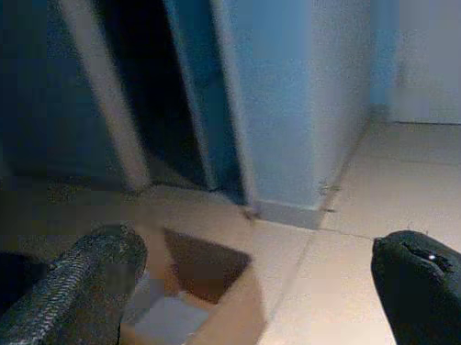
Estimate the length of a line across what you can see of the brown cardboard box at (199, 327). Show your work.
Real size ≈ 30.6 cm
Edges: (136, 318), (258, 337)
Size in the image = sqrt((258 - 136)^2 + (337 - 318)^2) = 123 px
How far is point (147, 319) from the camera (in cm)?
92.0
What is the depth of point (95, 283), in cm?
7.2
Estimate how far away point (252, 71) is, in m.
1.022
